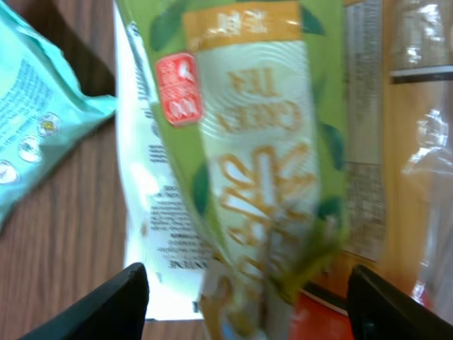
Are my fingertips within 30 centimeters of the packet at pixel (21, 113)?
Yep.
